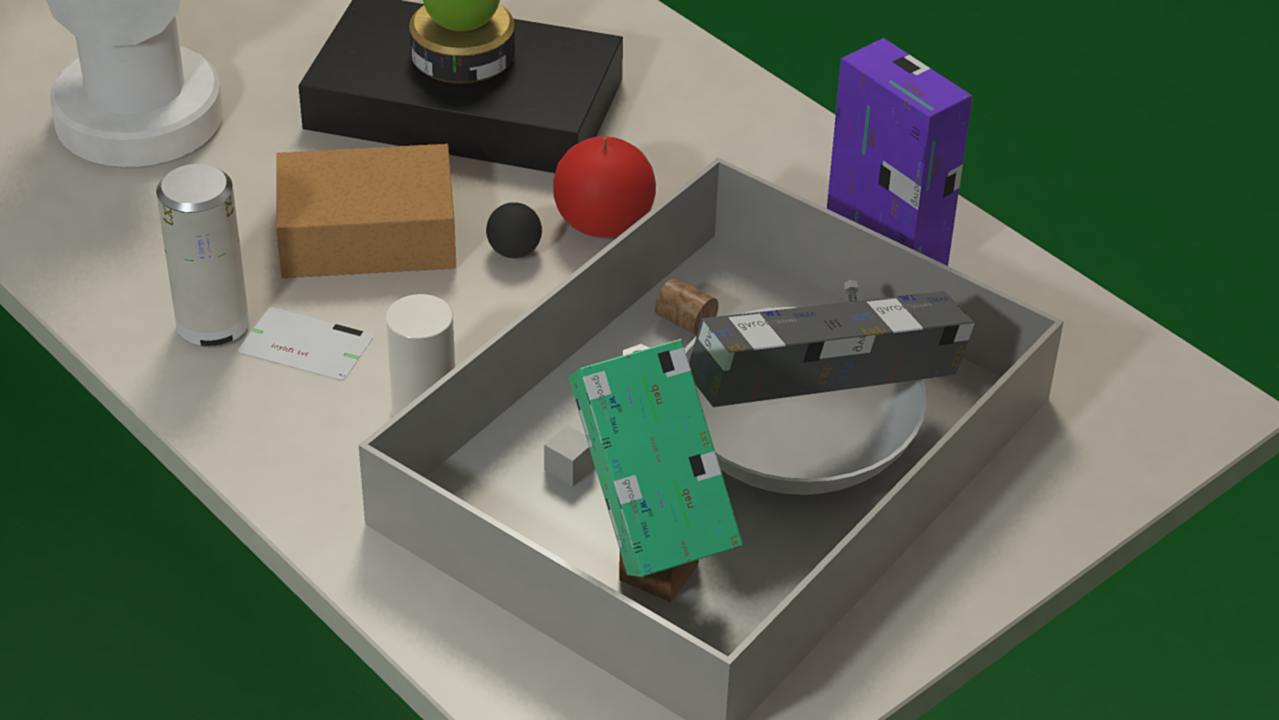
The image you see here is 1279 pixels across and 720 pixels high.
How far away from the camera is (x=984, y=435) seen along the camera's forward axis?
5.237ft

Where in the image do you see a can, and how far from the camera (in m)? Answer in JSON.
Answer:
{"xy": [203, 255], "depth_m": 1.639}

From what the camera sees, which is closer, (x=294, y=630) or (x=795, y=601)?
(x=795, y=601)

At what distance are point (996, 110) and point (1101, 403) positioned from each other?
1.725m

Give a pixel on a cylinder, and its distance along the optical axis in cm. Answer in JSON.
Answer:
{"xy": [417, 346], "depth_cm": 158.6}

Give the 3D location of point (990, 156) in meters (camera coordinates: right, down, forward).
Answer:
(0.493, -0.285, 3.266)

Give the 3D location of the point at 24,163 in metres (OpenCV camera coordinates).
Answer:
(-0.492, -0.157, 1.860)

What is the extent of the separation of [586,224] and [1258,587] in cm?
122.6

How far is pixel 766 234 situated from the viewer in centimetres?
176.8

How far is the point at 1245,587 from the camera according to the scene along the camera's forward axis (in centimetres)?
266.8

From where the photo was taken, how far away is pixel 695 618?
4.966 ft

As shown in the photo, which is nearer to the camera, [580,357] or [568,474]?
[568,474]

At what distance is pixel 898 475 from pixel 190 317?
52.0cm

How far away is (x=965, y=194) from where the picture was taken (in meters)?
3.201

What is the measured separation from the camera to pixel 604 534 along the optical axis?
1567 millimetres

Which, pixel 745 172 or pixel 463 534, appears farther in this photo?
pixel 745 172

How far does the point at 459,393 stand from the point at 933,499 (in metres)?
0.329

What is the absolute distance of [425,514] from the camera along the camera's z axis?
1.518 metres

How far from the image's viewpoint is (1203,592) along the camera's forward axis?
2662mm
